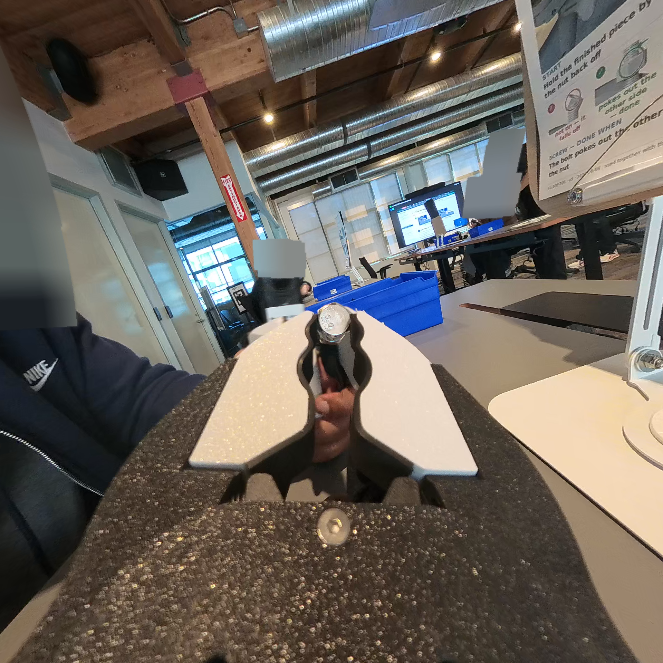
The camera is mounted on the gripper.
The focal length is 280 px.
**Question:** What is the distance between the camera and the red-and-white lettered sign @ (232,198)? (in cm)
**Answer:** 286.6cm.

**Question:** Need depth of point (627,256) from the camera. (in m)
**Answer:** 3.162m.

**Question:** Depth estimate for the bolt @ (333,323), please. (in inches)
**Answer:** 5.4in.

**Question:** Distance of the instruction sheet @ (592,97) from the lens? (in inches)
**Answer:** 8.1in.

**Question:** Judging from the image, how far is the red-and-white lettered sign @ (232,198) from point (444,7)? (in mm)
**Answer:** 2388mm.

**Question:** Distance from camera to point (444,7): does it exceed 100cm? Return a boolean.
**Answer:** True

